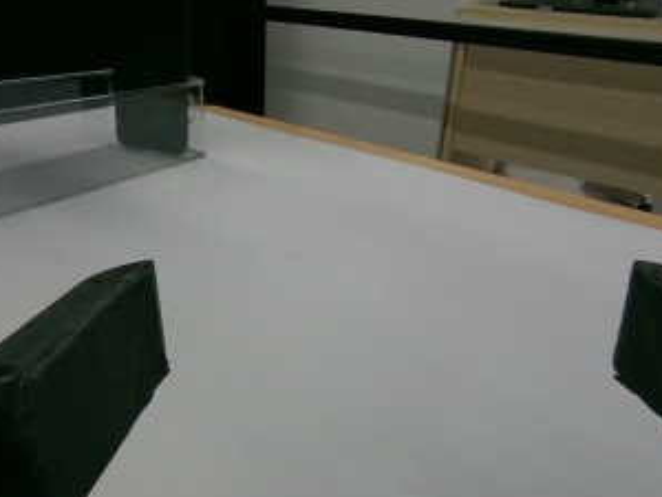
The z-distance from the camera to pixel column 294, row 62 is 1749 mm.
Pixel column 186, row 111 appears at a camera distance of 447 mm.
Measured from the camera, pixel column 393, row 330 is 253 mm away.
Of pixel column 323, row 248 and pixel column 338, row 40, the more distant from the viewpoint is pixel column 338, row 40.
